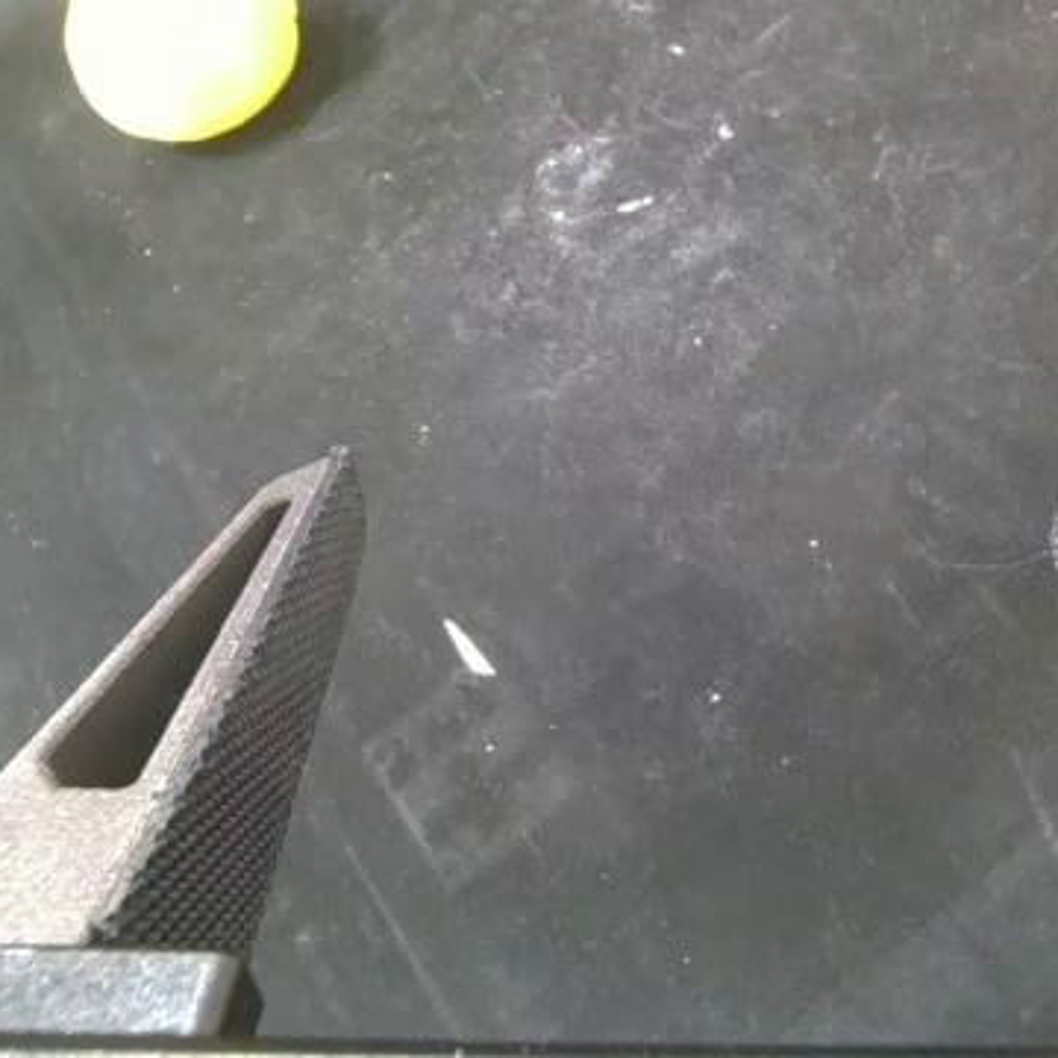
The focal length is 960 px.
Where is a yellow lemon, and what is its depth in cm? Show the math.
Location: (183, 63)
Edges: (74, 70), (289, 70)
Size in pixels = 289 − 74 = 215 px
Actual size ≈ 7.3 cm
Depth = focal length × actual size ÷ size in pixels = 960 × 7.3 ÷ 215 = 32.6 cm
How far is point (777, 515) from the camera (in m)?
0.266
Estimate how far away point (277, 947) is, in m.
0.273
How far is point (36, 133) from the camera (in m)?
0.394
